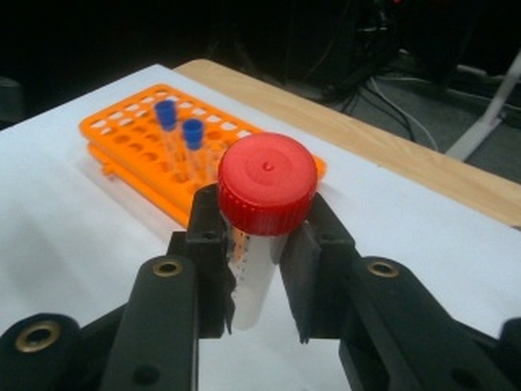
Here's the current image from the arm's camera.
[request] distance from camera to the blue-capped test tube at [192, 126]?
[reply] 10.0 in
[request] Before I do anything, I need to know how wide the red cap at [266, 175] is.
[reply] 0.7 in
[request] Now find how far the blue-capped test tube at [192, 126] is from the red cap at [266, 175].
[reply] 7.7 in
